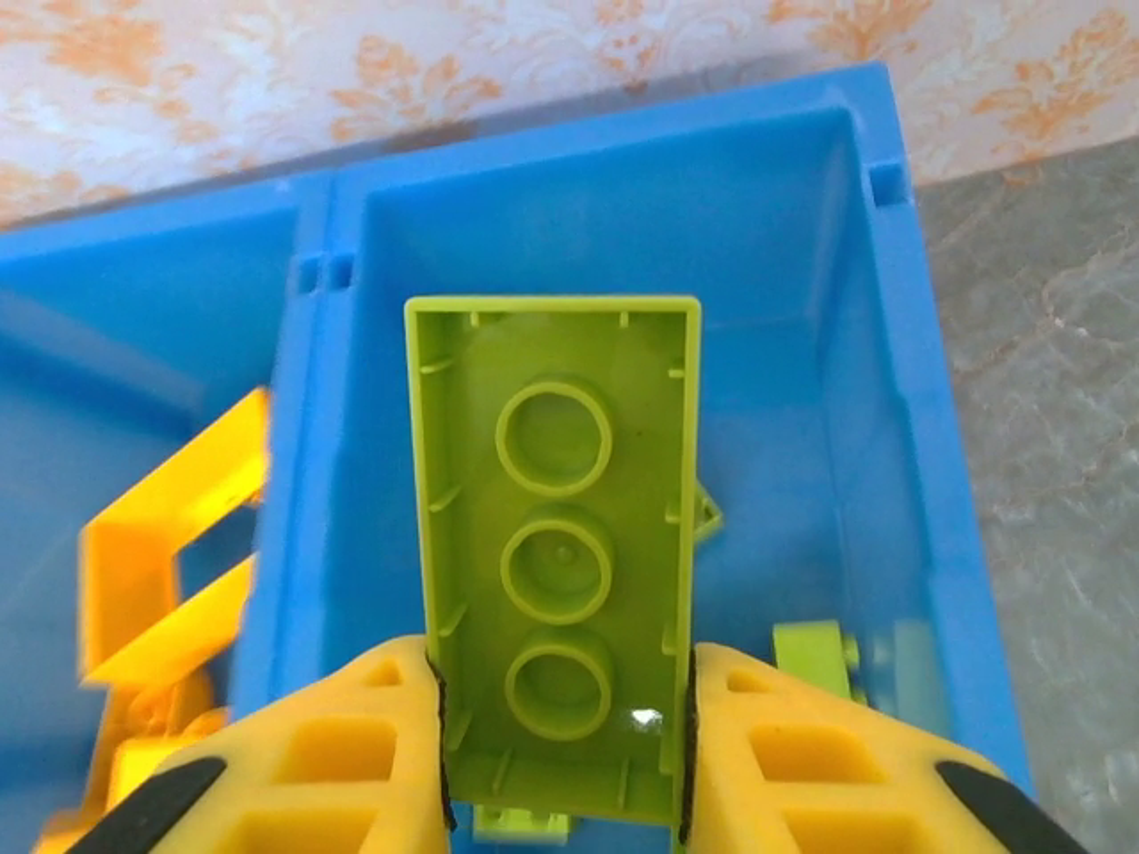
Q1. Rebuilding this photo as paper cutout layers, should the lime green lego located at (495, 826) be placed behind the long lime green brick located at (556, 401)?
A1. Yes.

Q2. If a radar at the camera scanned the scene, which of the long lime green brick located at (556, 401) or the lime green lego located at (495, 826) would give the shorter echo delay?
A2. The long lime green brick.

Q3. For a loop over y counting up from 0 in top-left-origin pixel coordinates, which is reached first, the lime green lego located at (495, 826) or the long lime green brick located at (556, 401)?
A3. The long lime green brick.

